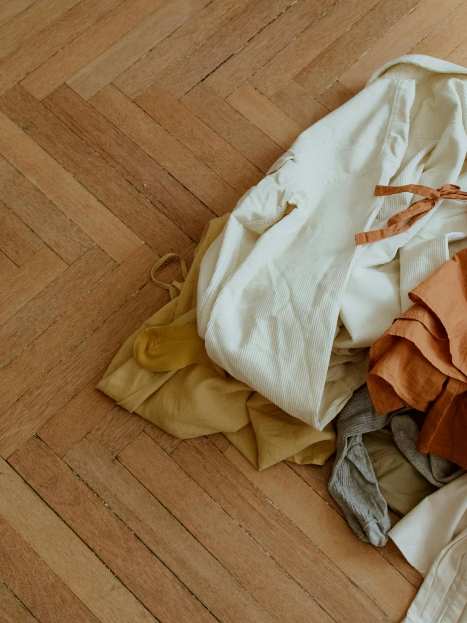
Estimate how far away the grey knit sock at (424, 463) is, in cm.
118.2
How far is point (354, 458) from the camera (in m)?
1.183
